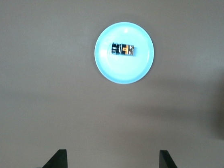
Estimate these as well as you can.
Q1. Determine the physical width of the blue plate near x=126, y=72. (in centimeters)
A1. My estimate is 18.6 cm.

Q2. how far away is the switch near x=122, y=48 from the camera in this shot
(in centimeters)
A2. Its depth is about 46.8 cm.

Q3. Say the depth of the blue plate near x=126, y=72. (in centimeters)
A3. Close to 51.2 cm.

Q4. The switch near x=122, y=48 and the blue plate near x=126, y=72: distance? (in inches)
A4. Close to 3.1 in.

